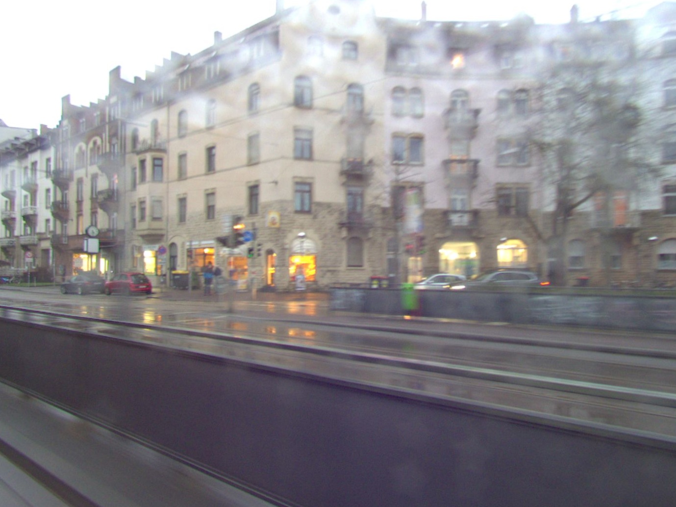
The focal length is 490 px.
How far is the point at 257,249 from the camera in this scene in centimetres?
2692

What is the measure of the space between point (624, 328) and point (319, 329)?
683 cm

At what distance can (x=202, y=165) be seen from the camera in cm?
3778

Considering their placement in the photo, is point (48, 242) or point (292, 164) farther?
point (48, 242)

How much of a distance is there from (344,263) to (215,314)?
17.2 metres

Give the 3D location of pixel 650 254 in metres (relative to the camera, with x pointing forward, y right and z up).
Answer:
(32.47, 20.98, -0.08)

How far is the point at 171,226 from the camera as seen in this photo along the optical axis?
40.3m

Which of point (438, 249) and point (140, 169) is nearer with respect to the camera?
point (438, 249)

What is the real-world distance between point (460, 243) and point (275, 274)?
13772 mm

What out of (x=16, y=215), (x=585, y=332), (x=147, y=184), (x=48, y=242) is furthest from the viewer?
(x=16, y=215)

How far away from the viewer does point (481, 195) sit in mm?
34484

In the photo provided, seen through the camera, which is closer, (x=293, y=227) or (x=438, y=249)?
(x=293, y=227)

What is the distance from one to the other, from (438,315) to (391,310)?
150 cm

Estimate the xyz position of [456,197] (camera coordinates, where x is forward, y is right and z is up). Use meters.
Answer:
(34.74, 8.45, 3.83)

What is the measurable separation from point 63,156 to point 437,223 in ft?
143

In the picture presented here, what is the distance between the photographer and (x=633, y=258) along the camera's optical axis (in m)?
33.0

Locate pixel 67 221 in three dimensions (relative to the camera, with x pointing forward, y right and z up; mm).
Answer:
(53920, -29485, 3357)

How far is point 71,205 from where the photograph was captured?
53.4m

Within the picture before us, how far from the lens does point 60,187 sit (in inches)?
2178

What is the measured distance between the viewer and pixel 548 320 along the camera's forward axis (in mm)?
10973

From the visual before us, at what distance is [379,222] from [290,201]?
6.32 metres

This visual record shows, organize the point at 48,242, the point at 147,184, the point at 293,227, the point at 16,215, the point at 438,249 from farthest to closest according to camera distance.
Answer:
1. the point at 16,215
2. the point at 48,242
3. the point at 147,184
4. the point at 438,249
5. the point at 293,227

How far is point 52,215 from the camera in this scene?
2152 inches
